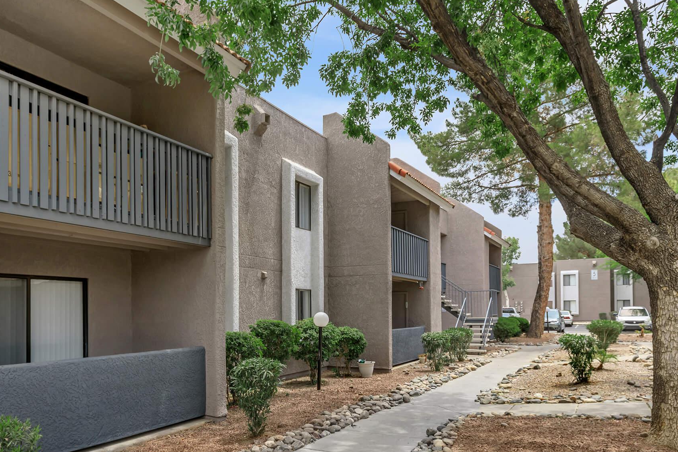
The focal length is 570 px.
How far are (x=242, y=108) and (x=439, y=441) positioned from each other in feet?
21.3

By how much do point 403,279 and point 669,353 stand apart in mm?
10850

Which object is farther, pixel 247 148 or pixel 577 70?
pixel 247 148

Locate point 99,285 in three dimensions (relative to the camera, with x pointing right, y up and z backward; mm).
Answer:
(-3855, -956, -8857)

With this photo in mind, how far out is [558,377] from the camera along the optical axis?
535 inches

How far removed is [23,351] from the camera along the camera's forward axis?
24.8 feet

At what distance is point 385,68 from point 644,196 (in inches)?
188

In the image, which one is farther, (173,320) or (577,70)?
(173,320)

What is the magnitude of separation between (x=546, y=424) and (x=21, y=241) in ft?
26.2

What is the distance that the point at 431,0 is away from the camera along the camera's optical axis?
6539 millimetres

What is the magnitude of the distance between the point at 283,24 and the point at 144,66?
7.67 feet

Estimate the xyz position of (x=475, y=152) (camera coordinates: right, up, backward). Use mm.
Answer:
(6371, 3434, -27248)

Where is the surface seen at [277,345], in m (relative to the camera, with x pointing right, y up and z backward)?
(-1.25, -2.37, -11.19)

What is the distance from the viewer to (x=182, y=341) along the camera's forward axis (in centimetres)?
886

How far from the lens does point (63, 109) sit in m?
6.77

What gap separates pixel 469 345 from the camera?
70.9 feet

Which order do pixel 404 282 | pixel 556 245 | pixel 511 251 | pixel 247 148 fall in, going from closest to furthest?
pixel 247 148 < pixel 404 282 < pixel 556 245 < pixel 511 251

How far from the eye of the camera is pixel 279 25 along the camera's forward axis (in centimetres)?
785

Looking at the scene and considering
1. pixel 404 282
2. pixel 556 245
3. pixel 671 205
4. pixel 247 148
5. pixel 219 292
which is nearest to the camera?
pixel 671 205

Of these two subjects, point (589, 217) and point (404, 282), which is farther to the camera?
point (404, 282)

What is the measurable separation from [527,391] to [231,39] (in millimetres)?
8972

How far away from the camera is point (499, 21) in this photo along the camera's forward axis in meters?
10.1

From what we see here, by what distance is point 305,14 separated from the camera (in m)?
9.25
